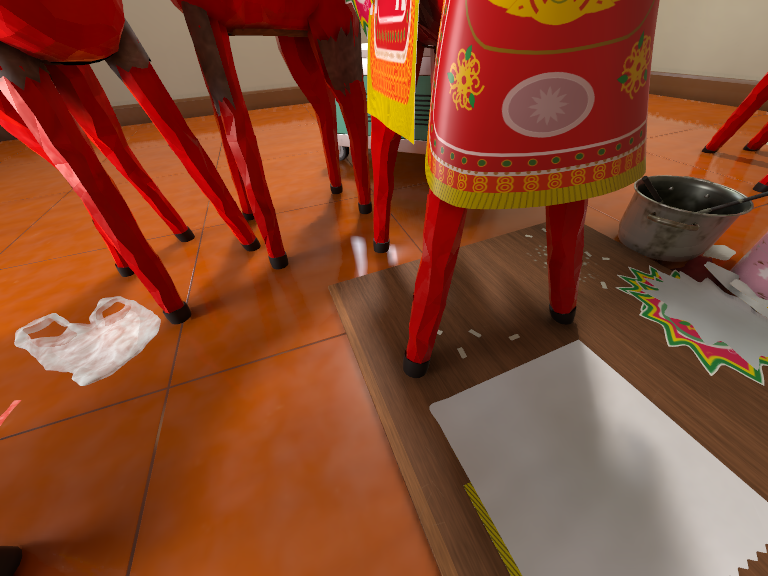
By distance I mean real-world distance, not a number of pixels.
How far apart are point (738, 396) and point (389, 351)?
1.432 ft

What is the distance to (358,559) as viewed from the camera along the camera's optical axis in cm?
27.2

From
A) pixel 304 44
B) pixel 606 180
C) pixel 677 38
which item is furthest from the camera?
pixel 677 38

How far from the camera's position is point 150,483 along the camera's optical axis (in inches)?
12.87

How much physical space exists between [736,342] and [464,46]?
54.6cm

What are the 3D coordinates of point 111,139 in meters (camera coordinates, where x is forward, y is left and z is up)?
(0.533, 0.501, 0.273)

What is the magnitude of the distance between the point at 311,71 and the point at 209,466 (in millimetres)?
717

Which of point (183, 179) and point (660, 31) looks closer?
point (183, 179)

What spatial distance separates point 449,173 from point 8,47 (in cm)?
48.5

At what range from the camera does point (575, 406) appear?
0.358m

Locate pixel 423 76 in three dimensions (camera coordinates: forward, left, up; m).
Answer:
(0.785, -0.107, 0.572)

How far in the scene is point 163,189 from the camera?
965mm

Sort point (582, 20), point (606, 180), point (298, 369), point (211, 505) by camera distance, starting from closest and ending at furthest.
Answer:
point (582, 20) → point (606, 180) → point (211, 505) → point (298, 369)

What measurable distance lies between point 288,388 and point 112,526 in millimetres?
210

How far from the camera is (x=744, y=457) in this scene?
309 millimetres

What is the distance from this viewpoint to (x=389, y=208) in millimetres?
574

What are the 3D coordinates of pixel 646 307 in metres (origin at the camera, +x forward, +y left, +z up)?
(0.469, -0.425, -0.032)

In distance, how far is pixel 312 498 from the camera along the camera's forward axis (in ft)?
1.013

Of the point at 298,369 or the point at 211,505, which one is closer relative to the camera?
the point at 211,505

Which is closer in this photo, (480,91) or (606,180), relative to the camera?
(480,91)

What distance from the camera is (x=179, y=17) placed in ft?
5.064

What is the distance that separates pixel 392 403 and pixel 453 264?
193 mm

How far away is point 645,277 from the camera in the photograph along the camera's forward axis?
522 millimetres
